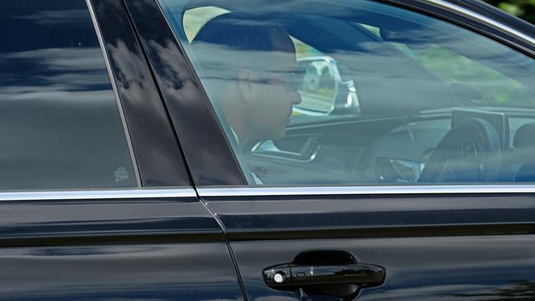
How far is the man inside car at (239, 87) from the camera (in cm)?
572.8
